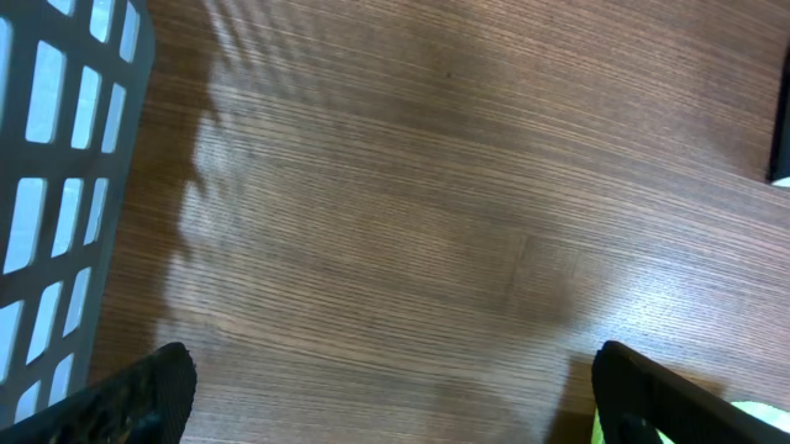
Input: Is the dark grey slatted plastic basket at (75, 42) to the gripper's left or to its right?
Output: Left
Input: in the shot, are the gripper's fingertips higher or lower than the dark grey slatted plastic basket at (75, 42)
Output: Lower
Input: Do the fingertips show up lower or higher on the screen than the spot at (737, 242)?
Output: Lower
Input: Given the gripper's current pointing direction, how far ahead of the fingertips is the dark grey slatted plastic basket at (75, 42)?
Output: 7.5 cm
